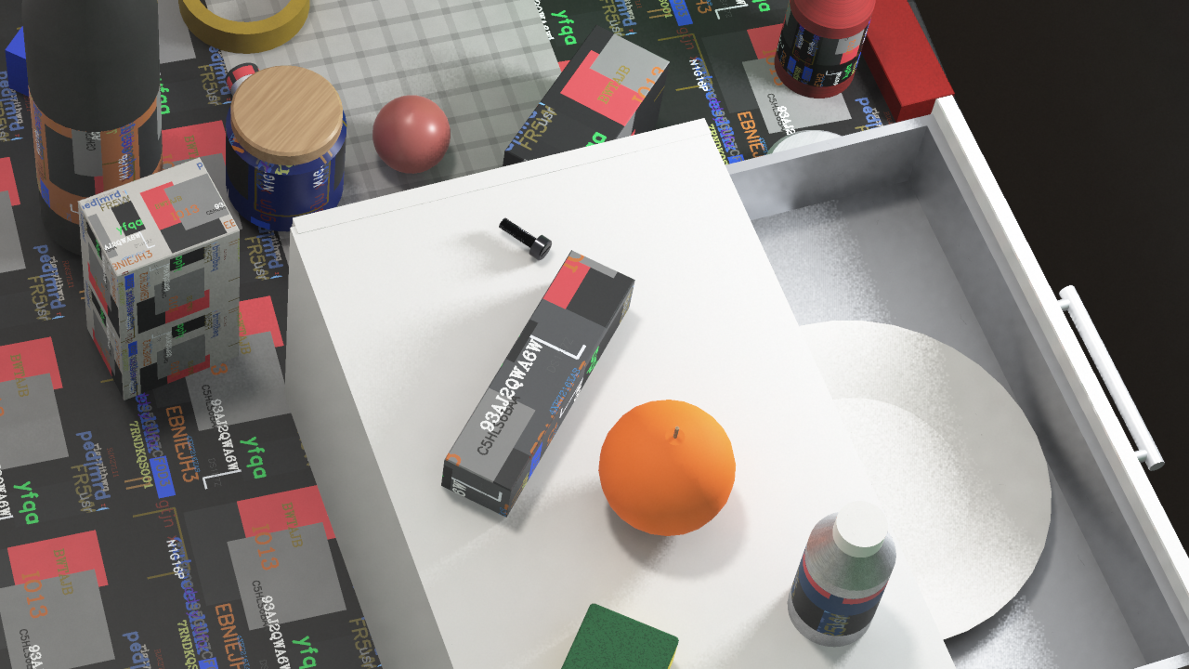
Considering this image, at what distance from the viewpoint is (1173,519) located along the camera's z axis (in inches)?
93.44

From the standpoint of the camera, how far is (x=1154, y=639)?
6.243ft

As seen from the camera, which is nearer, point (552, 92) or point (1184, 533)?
point (552, 92)

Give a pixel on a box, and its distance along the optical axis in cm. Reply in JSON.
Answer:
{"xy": [537, 384], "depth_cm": 183.2}

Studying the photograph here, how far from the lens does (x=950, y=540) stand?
1.95m

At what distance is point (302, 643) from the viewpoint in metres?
1.99

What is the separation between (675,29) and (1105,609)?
0.61m

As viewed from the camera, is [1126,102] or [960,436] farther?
[1126,102]

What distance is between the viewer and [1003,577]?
1.93 metres

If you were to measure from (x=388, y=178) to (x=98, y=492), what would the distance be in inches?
12.95

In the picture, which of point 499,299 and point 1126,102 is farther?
point 1126,102

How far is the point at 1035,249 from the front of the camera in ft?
8.35

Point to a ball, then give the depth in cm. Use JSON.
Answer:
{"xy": [411, 134], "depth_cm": 215.5}

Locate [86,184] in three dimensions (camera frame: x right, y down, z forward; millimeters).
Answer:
(-347, -103, 2056)

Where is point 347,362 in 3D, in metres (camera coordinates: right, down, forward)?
(-0.153, 0.018, 1.866)

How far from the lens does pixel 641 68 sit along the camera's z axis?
7.142 feet

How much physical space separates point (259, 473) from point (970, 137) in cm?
53.5

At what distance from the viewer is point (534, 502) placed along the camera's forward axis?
182.8 cm

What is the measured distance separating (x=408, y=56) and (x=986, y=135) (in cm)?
59.4
